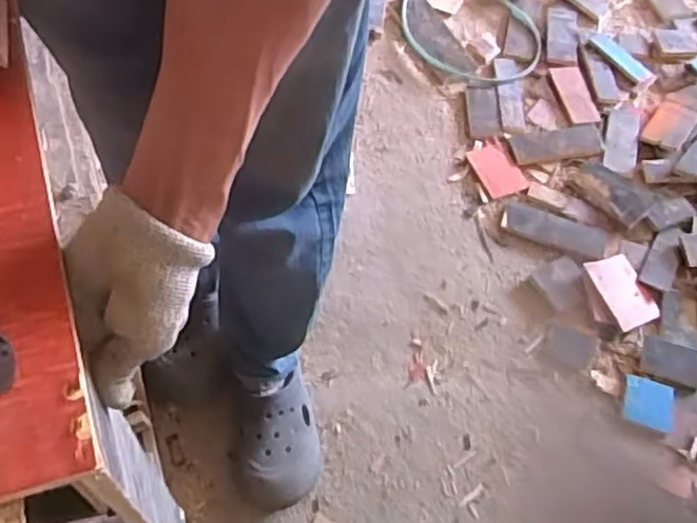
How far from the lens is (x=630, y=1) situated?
5.477 ft

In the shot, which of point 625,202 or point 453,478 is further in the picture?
point 625,202

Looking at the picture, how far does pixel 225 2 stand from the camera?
355 mm

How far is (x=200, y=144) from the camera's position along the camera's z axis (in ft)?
1.291

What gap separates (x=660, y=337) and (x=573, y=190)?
324mm

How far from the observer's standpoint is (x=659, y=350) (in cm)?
115.7

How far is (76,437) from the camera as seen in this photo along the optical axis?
1.224 ft

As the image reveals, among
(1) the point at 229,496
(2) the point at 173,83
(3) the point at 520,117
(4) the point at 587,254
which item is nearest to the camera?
(2) the point at 173,83

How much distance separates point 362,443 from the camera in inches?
41.20

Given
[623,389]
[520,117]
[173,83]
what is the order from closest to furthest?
[173,83] → [623,389] → [520,117]

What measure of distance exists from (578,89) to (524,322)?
58.2cm

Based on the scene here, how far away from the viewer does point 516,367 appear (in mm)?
1146

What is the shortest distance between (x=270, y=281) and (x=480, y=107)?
80.1 centimetres

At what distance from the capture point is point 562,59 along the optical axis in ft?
5.035

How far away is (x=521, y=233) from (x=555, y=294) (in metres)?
0.129

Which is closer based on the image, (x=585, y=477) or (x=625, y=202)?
(x=585, y=477)

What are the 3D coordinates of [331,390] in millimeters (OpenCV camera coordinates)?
(-26, 203, 1094)

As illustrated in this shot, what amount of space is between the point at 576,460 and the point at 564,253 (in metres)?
0.370

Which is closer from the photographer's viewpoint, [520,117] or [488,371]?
[488,371]

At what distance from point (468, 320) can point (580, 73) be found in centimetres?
66.5

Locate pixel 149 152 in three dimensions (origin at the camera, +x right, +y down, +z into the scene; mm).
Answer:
(-117, -64, 408)

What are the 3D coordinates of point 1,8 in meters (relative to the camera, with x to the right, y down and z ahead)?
(-0.243, -0.177, 0.488)

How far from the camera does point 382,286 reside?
1.200 meters
